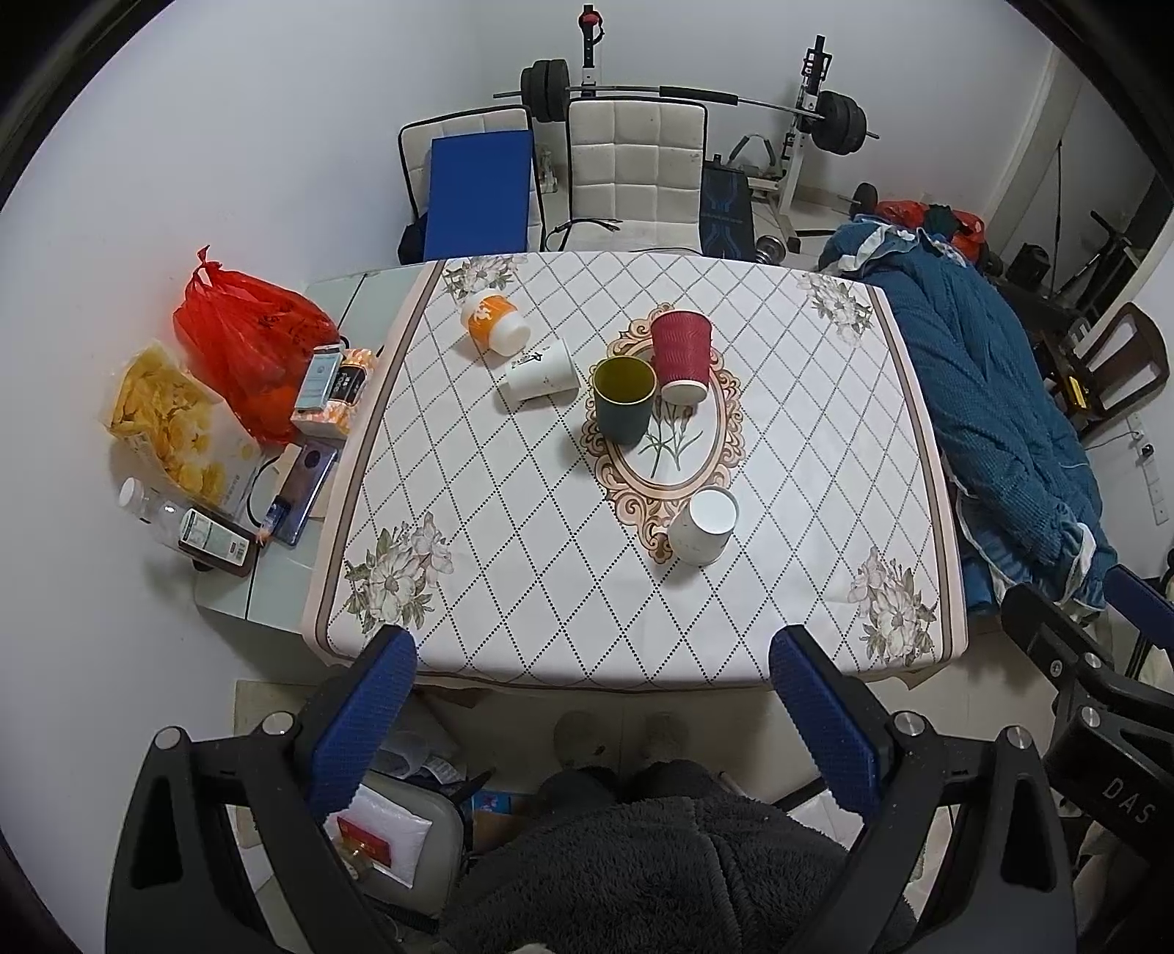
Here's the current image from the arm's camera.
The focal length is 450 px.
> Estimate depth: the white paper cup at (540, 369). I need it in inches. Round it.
about 22 in
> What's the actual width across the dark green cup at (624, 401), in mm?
about 63 mm
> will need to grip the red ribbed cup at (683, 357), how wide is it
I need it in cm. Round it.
about 8 cm
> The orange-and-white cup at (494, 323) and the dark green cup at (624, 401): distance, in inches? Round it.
about 9 in
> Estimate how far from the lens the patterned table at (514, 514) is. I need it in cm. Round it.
about 54 cm
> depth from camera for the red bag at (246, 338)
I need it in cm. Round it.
about 49 cm
